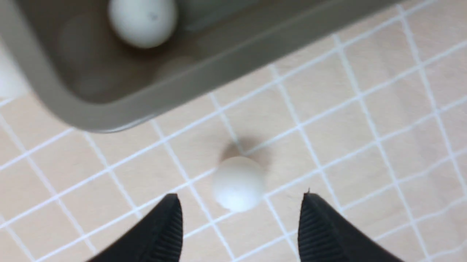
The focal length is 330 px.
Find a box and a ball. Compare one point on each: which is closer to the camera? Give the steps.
Box: pixel (109, 113), depth ~ 15.2 cm
Ball: pixel (239, 182), depth ~ 21.9 cm
Depths: 15.2 < 21.9
Closer to the camera: box
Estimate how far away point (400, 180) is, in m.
0.259
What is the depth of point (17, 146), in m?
0.246
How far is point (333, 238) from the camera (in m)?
0.085
